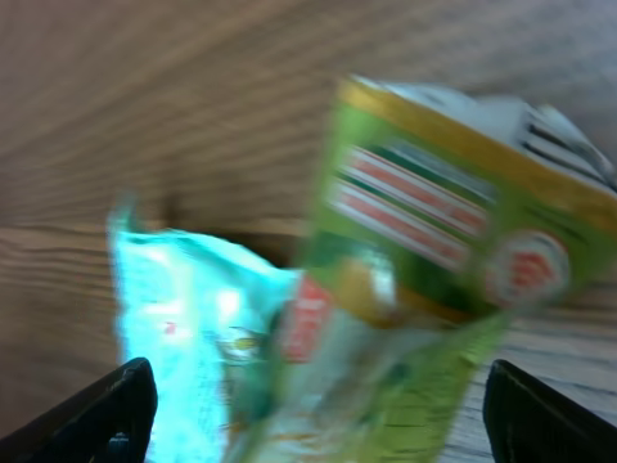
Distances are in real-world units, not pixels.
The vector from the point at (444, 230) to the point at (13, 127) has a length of 9.8 inches.
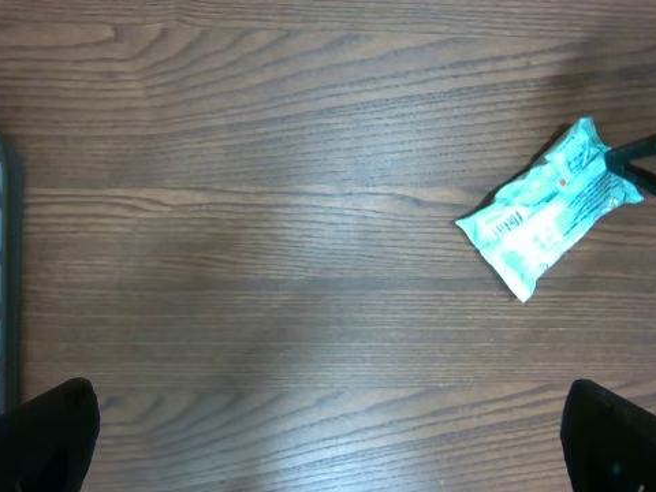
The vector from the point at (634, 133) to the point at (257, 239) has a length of 12.8 inches.
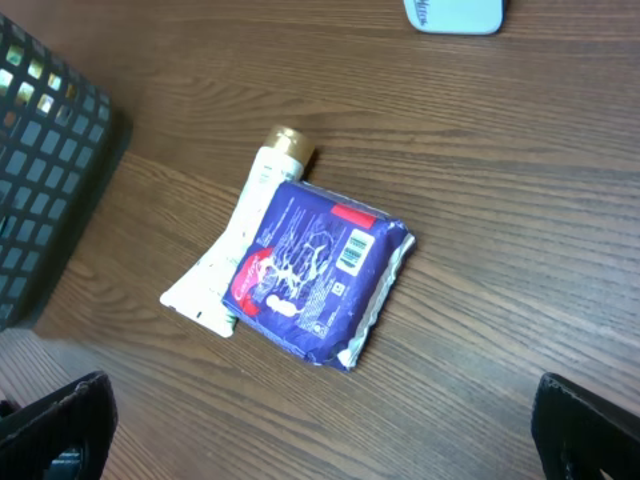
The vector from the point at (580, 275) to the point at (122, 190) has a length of 21.0 inches.
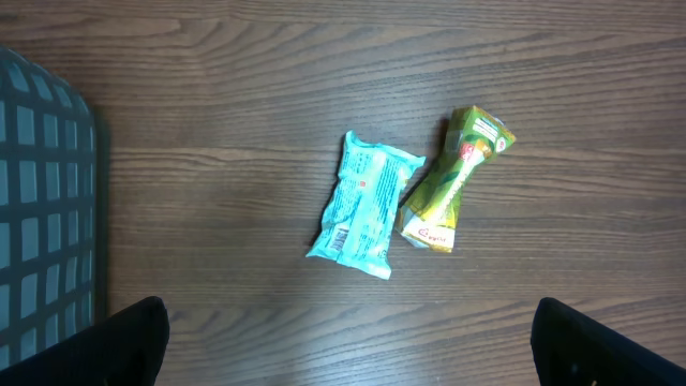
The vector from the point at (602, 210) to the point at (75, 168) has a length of 19.7 inches.
